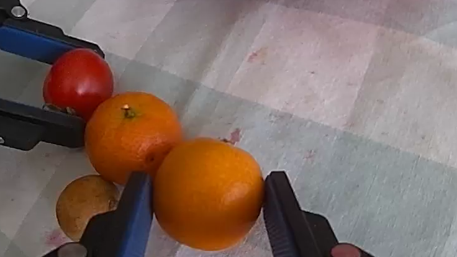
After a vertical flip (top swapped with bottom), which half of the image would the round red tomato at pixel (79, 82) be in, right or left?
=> left
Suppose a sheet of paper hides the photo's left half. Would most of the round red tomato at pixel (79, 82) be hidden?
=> yes
